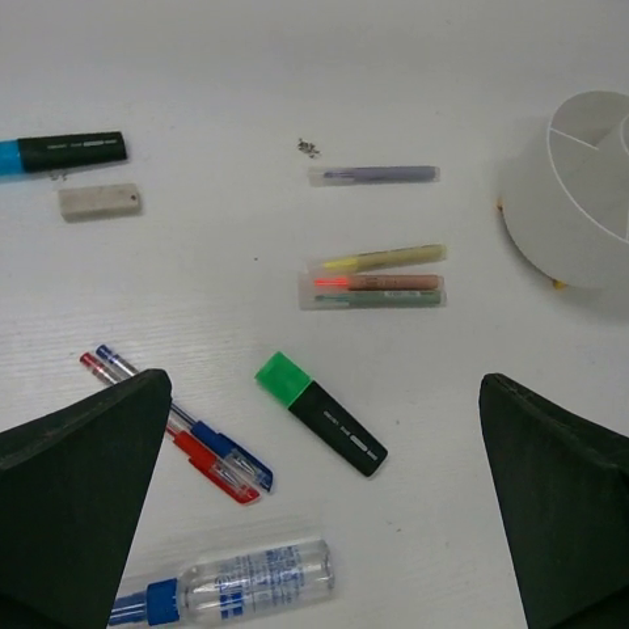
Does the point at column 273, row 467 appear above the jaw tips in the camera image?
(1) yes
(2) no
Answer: 2
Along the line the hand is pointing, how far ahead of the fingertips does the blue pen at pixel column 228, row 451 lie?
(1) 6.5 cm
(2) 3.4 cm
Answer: 1
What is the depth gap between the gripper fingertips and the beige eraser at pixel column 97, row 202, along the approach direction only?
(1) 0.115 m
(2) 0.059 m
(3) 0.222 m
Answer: 3
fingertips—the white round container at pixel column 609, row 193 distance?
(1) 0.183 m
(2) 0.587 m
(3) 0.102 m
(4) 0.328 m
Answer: 4
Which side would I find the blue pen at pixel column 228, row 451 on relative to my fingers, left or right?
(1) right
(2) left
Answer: 2
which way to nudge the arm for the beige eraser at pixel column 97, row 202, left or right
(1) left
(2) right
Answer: 1
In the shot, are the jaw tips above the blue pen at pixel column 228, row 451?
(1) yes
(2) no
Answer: 1
